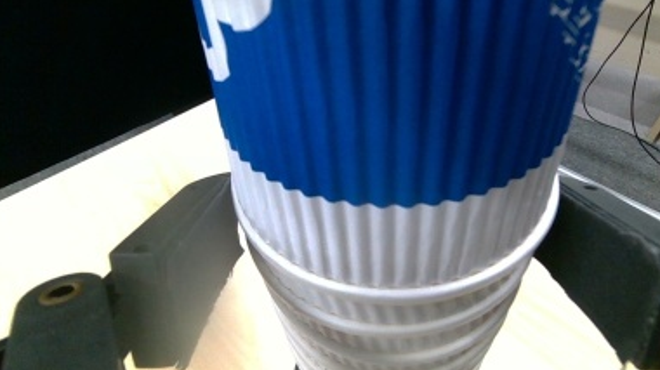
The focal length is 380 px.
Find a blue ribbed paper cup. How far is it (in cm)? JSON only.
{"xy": [396, 66], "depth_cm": 3.9}
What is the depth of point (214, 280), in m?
0.08
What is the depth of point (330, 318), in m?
0.07
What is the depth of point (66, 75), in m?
0.77
